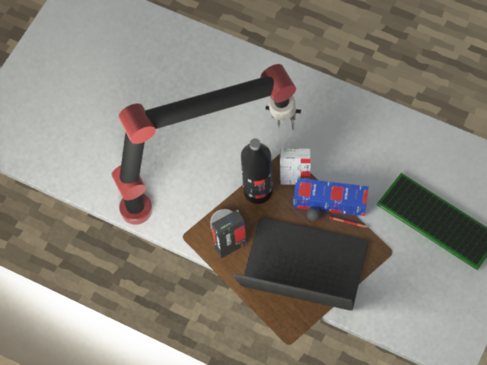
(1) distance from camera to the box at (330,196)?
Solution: Roughly 3.80 metres.
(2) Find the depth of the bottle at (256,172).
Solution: Roughly 3.67 metres.
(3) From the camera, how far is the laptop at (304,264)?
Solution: Roughly 3.76 metres.
